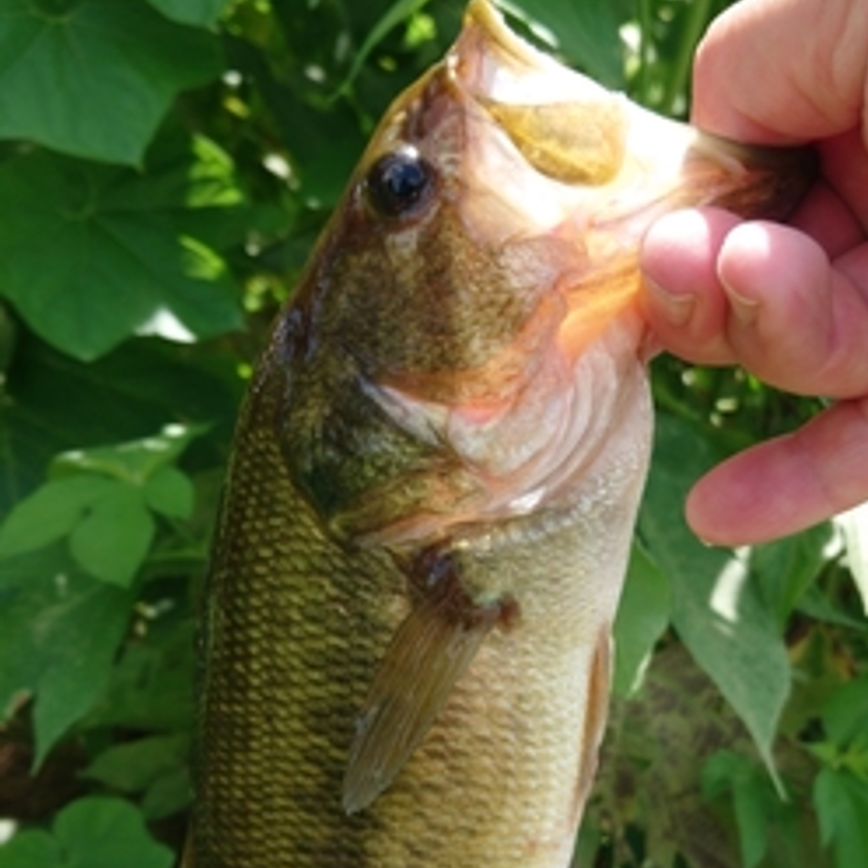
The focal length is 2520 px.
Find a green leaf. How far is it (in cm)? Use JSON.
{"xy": [712, 589], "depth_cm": 58.3}
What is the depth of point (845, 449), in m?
0.47
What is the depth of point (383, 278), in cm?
43.0
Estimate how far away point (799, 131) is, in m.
0.45
